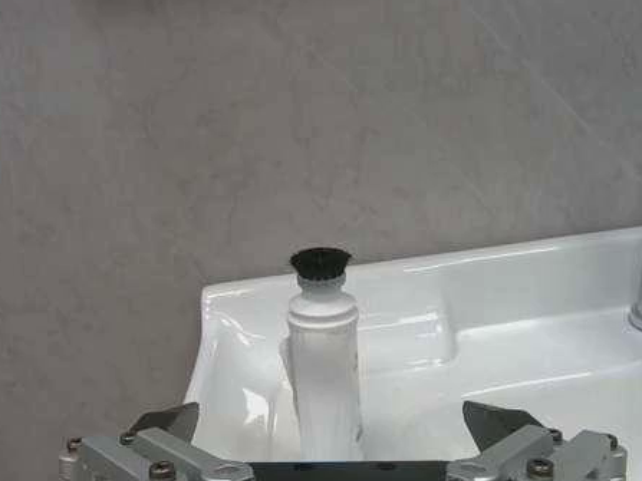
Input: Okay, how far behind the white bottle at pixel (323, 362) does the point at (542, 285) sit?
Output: about 21 cm
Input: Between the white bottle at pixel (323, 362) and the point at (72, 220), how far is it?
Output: about 31 cm
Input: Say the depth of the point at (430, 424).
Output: about 41 cm
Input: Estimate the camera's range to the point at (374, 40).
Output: about 47 cm
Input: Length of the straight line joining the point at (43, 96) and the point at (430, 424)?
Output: about 40 cm
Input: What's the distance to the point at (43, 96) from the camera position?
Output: about 46 cm
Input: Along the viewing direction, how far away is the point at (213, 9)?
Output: about 46 cm
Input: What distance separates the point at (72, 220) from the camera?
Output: about 49 cm
